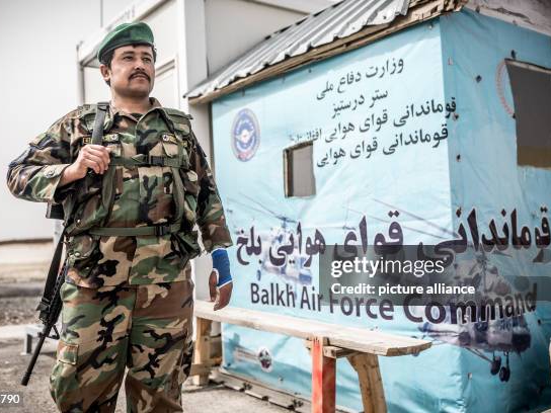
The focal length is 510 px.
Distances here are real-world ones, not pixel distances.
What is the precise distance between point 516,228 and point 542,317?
2.25 feet

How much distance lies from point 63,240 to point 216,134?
2.78 meters

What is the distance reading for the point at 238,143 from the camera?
467 cm

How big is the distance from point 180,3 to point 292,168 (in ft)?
7.23

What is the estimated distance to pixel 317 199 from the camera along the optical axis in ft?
12.8

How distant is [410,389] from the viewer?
3240 mm

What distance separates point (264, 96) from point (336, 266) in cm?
162

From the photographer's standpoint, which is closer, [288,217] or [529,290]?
[529,290]

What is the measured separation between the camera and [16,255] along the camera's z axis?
20.3m

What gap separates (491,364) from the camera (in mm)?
3160

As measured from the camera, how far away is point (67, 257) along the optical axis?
217 cm

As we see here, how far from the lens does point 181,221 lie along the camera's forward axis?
2.25 metres

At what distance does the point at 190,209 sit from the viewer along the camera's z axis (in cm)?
226

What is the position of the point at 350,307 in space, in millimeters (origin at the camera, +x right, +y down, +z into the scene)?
(532, 712, 3613)

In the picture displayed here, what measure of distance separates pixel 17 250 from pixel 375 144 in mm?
20497

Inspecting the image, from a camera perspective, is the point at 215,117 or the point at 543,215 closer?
the point at 543,215

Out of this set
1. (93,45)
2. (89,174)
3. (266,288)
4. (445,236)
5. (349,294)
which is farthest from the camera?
(93,45)

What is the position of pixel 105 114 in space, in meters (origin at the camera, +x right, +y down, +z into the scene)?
(-0.74, -0.40, 2.21)

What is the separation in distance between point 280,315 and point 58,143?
2389 mm

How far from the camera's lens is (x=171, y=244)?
7.26 feet

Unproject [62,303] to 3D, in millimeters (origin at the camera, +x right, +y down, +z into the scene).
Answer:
(-970, 440, 2296)

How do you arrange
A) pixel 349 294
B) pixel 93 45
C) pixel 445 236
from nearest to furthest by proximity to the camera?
pixel 445 236
pixel 349 294
pixel 93 45
